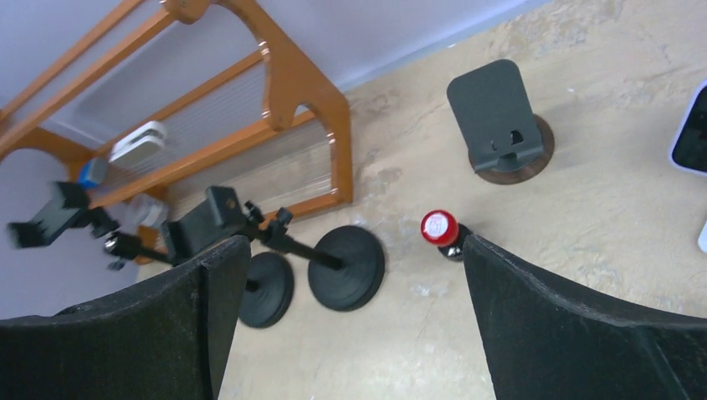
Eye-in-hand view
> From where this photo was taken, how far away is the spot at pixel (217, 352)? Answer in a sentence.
From the look of it, the spot at pixel (217, 352) is 11.6 centimetres from the camera.
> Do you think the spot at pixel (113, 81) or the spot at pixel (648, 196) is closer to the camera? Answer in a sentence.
The nearer to the camera, of the spot at pixel (113, 81) and the spot at pixel (648, 196), is the spot at pixel (648, 196).
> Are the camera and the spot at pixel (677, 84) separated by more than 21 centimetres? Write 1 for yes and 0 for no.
1
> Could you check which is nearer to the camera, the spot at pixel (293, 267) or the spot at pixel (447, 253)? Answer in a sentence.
In this photo, of the spot at pixel (293, 267) and the spot at pixel (447, 253), the one closer to the camera is the spot at pixel (447, 253).
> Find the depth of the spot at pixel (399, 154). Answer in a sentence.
Looking through the camera, the spot at pixel (399, 154) is about 49.9 centimetres away.
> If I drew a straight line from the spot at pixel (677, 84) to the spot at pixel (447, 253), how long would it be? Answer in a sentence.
The Euclidean distance from the spot at pixel (677, 84) to the spot at pixel (447, 253) measures 28.1 centimetres.
